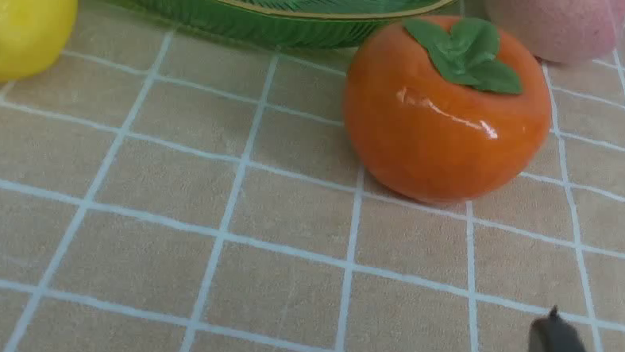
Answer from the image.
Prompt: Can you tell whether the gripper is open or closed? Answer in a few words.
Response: No, too little is visible.

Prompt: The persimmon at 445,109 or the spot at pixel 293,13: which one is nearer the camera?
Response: the persimmon at 445,109

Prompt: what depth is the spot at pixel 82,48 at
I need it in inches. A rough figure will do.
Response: 13 inches

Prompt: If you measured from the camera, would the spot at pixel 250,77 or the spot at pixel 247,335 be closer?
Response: the spot at pixel 247,335

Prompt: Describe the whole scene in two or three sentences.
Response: A glossy orange persimmon with green leaves on top sits on a tan surface crossed by pale lines. Parts of a yellow object, a green dish with a gold-coloured rim and a pinkish rounded object show along the top of the view. A small dark tip pokes in at the bottom right.

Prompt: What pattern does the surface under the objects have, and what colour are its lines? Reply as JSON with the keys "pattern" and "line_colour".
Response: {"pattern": "grid", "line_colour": "white"}

